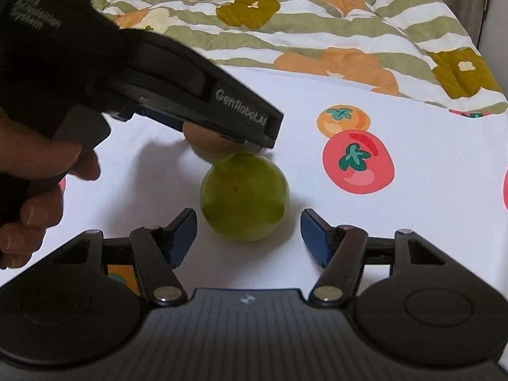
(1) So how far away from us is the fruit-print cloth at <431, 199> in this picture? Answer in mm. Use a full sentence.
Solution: From the viewpoint of this photo, the fruit-print cloth at <431, 199> is 169 mm away.
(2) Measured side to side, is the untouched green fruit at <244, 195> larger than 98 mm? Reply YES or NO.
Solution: NO
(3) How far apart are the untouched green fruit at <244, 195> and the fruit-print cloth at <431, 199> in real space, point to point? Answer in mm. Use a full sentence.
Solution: The Euclidean distance from the untouched green fruit at <244, 195> to the fruit-print cloth at <431, 199> measures 144 mm.
